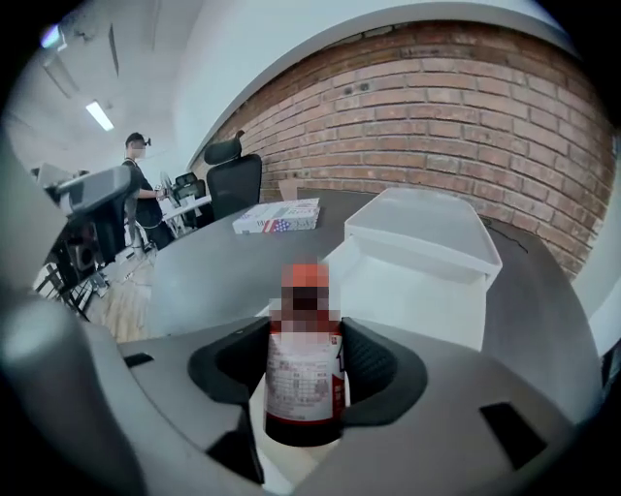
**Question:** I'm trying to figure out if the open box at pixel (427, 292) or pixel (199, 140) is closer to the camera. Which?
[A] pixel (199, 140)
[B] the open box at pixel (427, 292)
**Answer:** [B] the open box at pixel (427, 292)

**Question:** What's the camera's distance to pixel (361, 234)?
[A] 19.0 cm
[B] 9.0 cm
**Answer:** [A] 19.0 cm

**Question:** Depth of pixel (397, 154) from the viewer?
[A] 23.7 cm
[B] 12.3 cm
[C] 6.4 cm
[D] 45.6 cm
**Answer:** [D] 45.6 cm

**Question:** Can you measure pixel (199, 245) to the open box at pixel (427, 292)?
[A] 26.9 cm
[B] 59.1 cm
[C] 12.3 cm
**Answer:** [B] 59.1 cm

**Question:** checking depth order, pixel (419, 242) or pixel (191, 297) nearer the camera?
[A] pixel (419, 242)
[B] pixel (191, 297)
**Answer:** [A] pixel (419, 242)

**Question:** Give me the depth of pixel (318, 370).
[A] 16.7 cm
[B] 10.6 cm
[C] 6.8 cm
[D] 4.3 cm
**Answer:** [C] 6.8 cm

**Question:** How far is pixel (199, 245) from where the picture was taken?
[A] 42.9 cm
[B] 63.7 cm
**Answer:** [A] 42.9 cm

